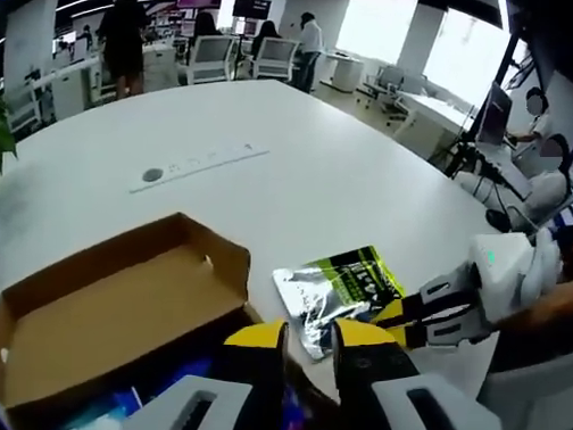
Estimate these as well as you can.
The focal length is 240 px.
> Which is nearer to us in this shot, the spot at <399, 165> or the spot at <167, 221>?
the spot at <167, 221>
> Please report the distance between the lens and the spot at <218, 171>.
approx. 42.6 cm
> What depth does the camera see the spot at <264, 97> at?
approx. 79.9 cm
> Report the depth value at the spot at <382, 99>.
approx. 392.4 cm
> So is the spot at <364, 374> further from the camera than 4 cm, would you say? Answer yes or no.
yes
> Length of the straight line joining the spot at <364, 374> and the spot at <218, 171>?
approx. 41.8 cm
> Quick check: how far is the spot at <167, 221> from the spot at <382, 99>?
approx. 468.2 cm
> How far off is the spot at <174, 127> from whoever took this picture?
approx. 53.1 cm
